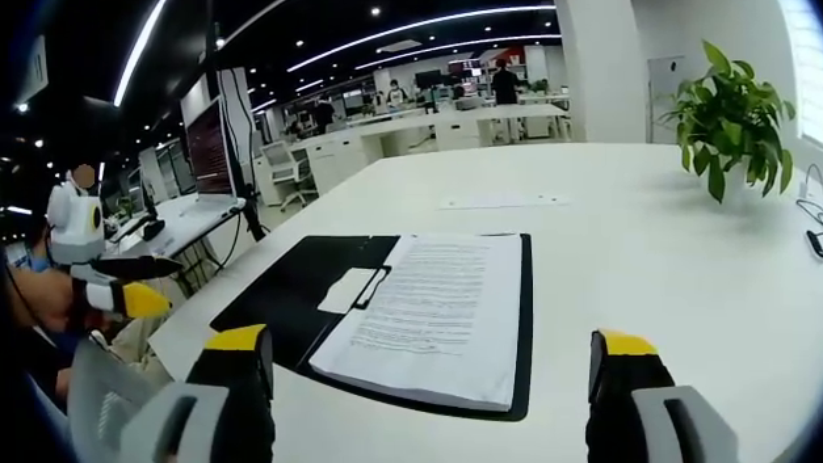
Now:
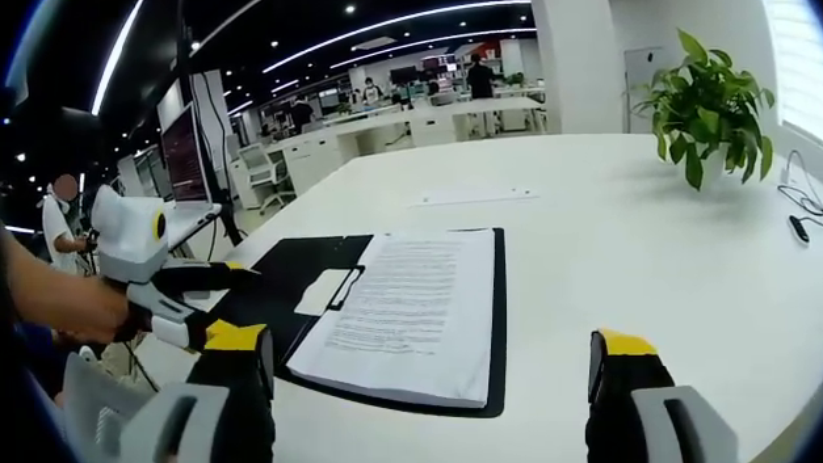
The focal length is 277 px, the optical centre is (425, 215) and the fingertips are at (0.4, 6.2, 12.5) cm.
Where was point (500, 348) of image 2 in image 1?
[526, 352]
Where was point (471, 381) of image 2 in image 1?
[497, 384]
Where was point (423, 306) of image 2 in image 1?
[450, 308]
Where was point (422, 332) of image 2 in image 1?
[448, 334]
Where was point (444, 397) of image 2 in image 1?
[469, 399]
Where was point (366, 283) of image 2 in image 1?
[393, 284]
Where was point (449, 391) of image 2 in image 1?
[474, 393]
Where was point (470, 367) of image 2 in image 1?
[496, 370]
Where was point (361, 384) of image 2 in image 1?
[385, 384]
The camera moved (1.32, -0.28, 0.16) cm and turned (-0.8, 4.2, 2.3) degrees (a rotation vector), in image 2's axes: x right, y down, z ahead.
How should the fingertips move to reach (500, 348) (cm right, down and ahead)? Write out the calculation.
Same point in image 1: (526, 352)
Lens distortion: too large to triangulate
Estimated depth ≈ 24.9 cm
Right of the camera ≈ 7.6 cm
Down from the camera ≈ 13.4 cm
Offset = (right, down, depth) − fingertips = (7.6, 13.4, 24.9) − (0.4, 6.2, 12.5) = (7.2, 7.2, 12.4) cm
Would closing now pinch that exact spot? no
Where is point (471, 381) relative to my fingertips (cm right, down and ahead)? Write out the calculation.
Same point in image 1: (497, 384)
Lens distortion: too large to triangulate
Estimated depth ≈ 21.3 cm
Right of the camera ≈ 4.1 cm
Down from the camera ≈ 14.8 cm
Offset = (right, down, depth) − fingertips = (4.1, 14.8, 21.3) − (0.4, 6.2, 12.5) = (3.7, 8.6, 8.8) cm
Would closing now pinch that exact spot? no
